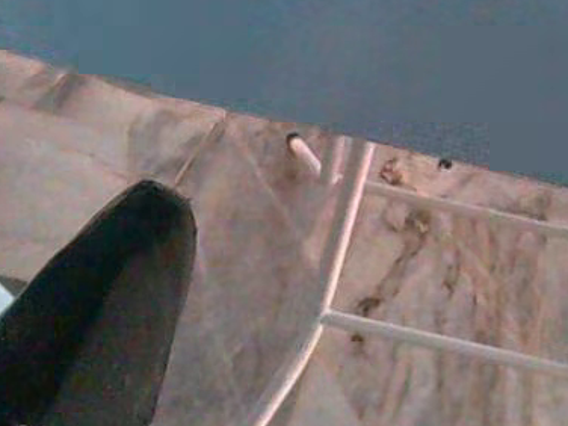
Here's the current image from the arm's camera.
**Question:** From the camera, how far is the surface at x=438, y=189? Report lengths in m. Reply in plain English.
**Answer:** The surface at x=438, y=189 lies at roughly 1.056 m from the camera.

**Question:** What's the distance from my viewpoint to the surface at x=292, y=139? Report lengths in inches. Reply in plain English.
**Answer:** From the lens, the surface at x=292, y=139 is about 42.6 in away.

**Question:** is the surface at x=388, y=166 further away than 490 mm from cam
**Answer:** Yes.

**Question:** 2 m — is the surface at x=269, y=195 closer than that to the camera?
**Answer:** Yes.

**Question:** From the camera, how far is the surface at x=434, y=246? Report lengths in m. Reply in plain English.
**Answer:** Along the camera's viewing axis, the surface at x=434, y=246 is 0.977 m out.

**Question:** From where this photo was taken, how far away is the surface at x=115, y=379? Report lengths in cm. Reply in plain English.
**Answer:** The range from the camera to the surface at x=115, y=379 is 7.1 cm.

